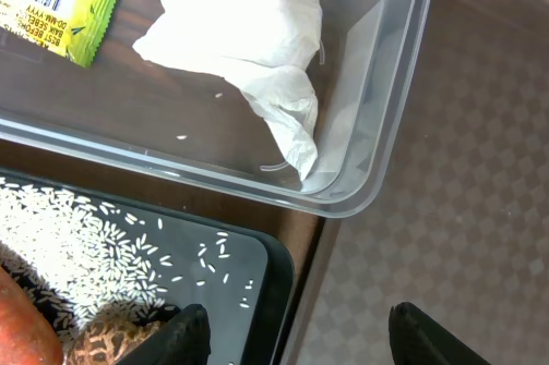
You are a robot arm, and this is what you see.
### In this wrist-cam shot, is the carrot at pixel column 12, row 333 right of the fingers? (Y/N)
N.

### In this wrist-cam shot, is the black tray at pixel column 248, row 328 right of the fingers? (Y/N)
N.

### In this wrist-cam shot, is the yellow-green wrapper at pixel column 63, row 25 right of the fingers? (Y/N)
N.

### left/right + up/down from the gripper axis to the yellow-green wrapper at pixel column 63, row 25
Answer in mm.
125 to the left, 72 up

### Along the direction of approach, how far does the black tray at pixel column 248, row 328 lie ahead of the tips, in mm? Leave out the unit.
97

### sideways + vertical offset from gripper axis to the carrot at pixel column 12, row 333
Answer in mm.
145 to the left, 68 down

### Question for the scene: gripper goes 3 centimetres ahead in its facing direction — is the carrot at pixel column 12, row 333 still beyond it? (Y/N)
Y.

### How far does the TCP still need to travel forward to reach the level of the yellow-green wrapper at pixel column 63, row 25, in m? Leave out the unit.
0.136

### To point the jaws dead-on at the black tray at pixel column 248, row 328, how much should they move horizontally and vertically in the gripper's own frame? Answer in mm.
33 to the left, 105 down

